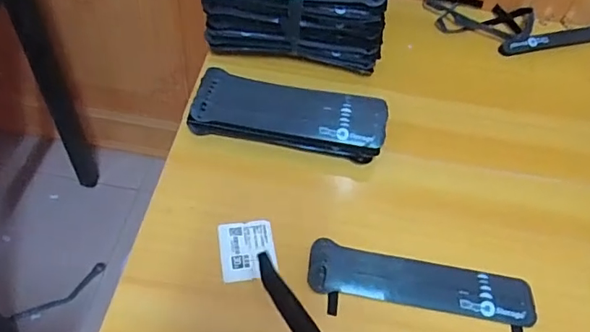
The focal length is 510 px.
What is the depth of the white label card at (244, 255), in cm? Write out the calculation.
Endpoints: (243, 222), (250, 280)
Physical span ≈ 5.4 cm
Apparent span = √((250 − 243)² + (280 − 222)²) = 58 px
Distance = focal length × physical span ÷ apparent span = 510 × 5.4 ÷ 58 = 47.5 cm
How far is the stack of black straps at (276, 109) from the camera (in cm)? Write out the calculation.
Endpoints: (191, 102), (385, 137)
Physical span ≈ 21.2 cm
Apparent span = √((385 − 191)² + (137 − 102)²) = 197 px
Distance = focal length × physical span ÷ apparent span = 510 × 21.2 ÷ 197 = 54.9 cm
